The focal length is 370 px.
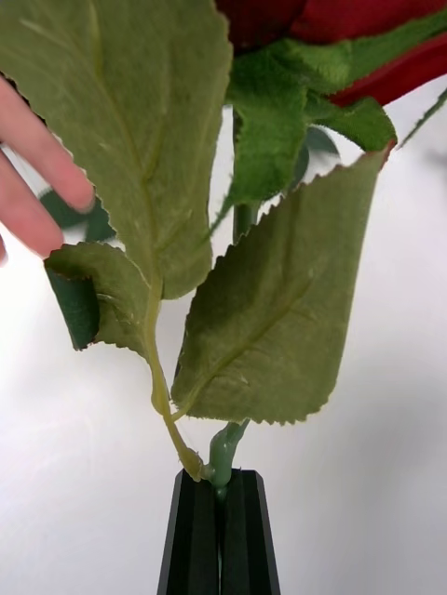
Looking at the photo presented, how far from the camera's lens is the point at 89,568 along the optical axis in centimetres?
22.8

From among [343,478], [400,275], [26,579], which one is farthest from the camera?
[400,275]

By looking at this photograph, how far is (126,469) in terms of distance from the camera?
254mm

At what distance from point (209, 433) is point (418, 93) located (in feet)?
1.73

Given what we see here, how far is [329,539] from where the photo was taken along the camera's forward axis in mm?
256

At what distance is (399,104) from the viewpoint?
1.576 feet

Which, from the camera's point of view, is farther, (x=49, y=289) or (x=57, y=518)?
(x=49, y=289)

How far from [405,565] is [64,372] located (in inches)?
11.17

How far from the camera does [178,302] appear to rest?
0.31 meters

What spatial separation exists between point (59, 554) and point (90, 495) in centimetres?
3.6

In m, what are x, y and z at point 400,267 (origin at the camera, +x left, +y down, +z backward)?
(-0.182, -0.031, -0.370)

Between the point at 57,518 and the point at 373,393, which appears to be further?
the point at 373,393

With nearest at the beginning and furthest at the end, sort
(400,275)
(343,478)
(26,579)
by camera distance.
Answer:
1. (26,579)
2. (343,478)
3. (400,275)

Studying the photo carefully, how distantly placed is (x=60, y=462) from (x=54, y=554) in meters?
0.05

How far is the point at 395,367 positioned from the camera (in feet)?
1.05

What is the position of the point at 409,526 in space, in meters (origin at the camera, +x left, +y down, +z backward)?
(-0.140, 0.171, -0.268)

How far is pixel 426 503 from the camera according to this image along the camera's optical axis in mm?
277

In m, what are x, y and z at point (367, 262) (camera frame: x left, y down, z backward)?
(-0.146, -0.035, -0.365)

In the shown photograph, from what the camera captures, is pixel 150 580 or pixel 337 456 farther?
pixel 337 456

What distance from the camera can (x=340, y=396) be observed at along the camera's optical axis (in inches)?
11.88

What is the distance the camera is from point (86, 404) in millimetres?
267

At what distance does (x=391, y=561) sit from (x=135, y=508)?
185 mm

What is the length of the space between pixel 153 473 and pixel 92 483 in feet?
0.13
